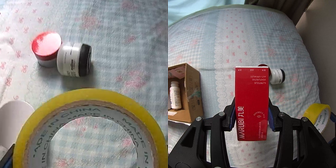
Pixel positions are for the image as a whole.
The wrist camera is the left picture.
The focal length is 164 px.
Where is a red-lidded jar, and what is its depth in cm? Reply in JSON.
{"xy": [46, 48], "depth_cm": 25.6}
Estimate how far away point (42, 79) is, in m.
0.278
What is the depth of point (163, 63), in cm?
29.3
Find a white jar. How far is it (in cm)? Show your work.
Location: (73, 61)
Edge pixels: (56, 59), (90, 60)
Span in pixels = sqrt((90 - 56)^2 + (60 - 59)^2) = 34 px
Real span ≈ 5.3 cm
Depth = focal length * real span / span in pixels = 164 * 5.3 / 34 = 25.6 cm
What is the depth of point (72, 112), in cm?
10.0
